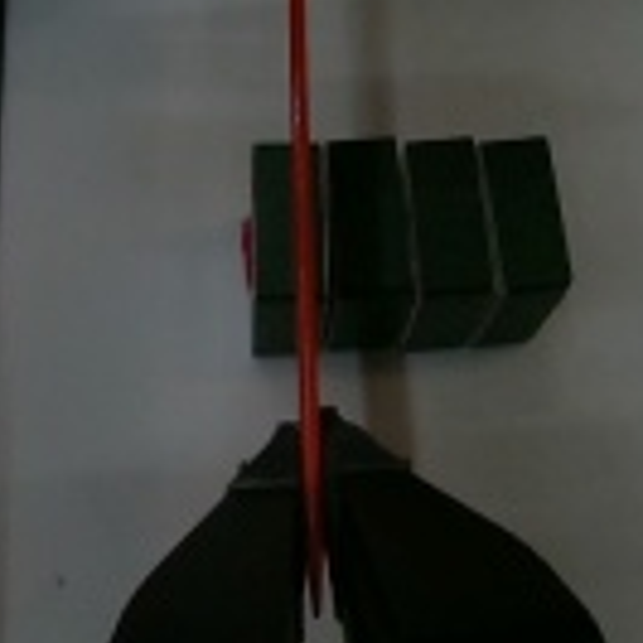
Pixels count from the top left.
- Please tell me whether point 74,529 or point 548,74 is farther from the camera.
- Point 548,74.
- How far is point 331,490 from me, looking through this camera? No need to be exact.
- ~112 millimetres.
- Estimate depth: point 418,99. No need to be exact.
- ~254 millimetres.
